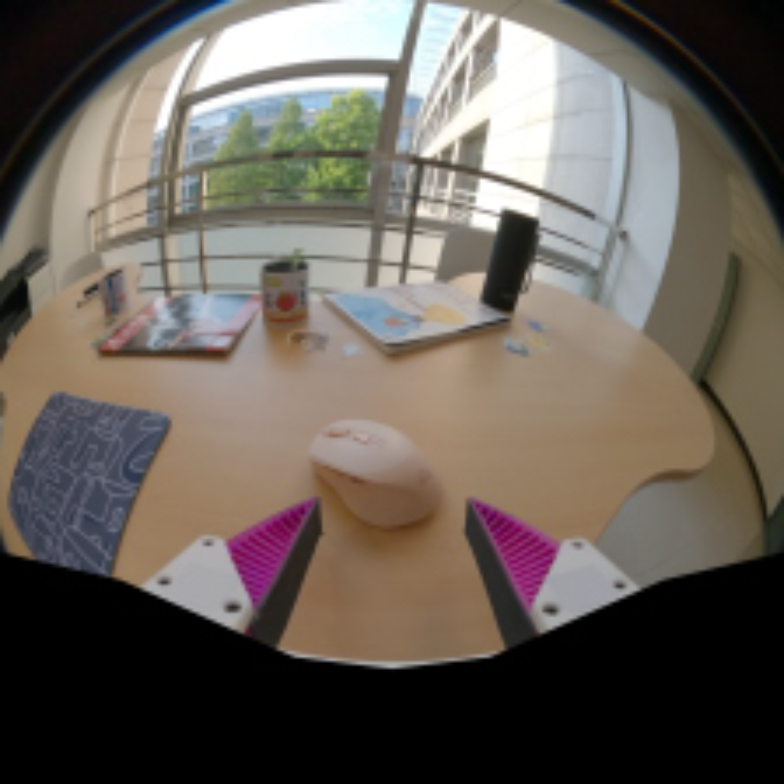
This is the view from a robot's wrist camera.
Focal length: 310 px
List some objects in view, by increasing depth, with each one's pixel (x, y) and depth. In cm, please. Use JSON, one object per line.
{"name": "beige computer mouse", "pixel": [379, 474], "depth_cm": 20.6}
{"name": "decorated mug", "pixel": [285, 285], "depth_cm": 38.3}
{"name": "red magazine", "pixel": [211, 323], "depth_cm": 40.3}
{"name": "light blue book", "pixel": [407, 316], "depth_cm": 47.4}
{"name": "black rectangular speaker", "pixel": [512, 253], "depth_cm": 52.7}

